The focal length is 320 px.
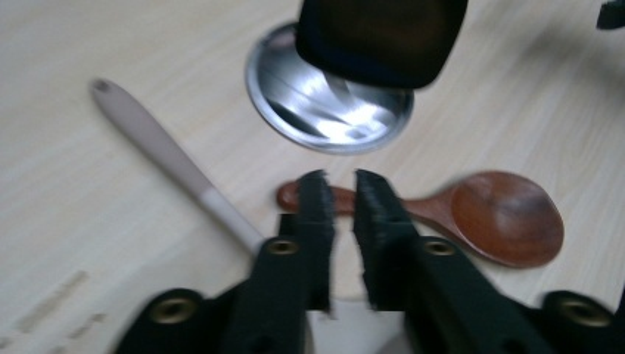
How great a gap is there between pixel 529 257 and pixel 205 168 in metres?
0.240

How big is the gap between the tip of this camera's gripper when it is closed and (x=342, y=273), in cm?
11.3

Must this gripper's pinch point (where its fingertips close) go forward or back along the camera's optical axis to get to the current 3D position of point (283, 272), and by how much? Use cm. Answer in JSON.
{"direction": "back", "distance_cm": 5.0}

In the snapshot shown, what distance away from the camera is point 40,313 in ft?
0.572

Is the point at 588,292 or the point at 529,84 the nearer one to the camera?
the point at 588,292

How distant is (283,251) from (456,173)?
0.228 m

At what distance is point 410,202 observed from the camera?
227 mm

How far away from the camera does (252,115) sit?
0.252 meters

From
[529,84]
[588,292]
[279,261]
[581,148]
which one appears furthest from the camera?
[529,84]

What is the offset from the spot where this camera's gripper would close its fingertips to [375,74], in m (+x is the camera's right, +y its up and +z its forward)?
(0.024, 0.062, 0.057)

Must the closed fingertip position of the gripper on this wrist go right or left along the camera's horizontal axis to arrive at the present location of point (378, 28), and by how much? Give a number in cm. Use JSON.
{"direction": "right", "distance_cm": 2.2}

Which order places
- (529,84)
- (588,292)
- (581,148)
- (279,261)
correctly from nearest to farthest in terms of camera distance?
(279,261), (588,292), (581,148), (529,84)

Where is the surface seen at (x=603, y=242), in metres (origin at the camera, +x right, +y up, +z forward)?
(0.235, -0.053, 0.256)

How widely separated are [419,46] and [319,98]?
11.5 centimetres

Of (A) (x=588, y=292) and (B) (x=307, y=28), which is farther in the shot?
(A) (x=588, y=292)

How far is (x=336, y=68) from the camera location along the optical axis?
171mm

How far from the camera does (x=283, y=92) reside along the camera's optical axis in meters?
0.260

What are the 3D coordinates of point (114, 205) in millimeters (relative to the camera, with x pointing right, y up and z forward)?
(-128, -18, 205)

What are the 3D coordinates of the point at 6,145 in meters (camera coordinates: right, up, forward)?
(-0.203, 0.021, 0.211)

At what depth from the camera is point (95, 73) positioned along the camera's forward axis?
246 mm

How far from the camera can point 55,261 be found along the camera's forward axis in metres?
0.186

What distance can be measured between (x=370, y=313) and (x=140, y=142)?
0.195m

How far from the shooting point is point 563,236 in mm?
234

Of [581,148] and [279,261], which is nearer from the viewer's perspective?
[279,261]

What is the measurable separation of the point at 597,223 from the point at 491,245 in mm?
115

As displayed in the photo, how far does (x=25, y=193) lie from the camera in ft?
0.656

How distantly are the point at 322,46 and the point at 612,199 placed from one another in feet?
0.958
